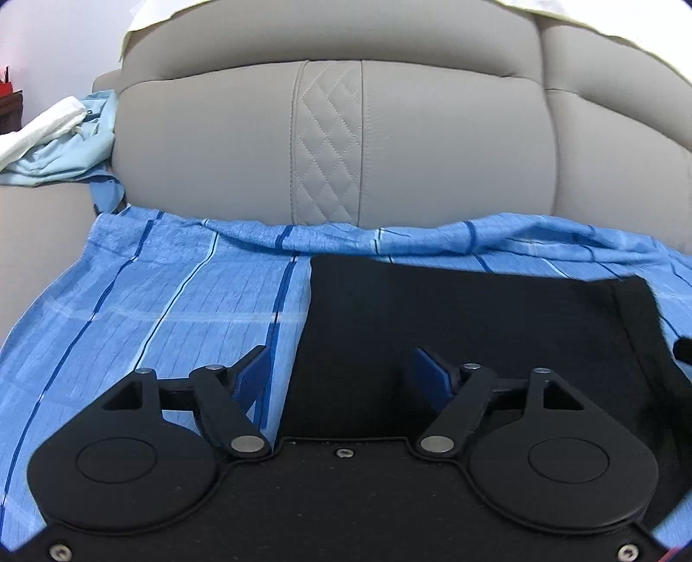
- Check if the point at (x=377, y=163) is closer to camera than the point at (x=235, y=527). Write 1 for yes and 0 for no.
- 0
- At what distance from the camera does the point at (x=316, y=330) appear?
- ~7.6 inches
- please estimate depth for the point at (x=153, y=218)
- ~14.6 inches
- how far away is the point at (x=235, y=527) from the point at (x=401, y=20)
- ~18.8 inches
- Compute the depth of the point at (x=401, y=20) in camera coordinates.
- ~12.7 inches
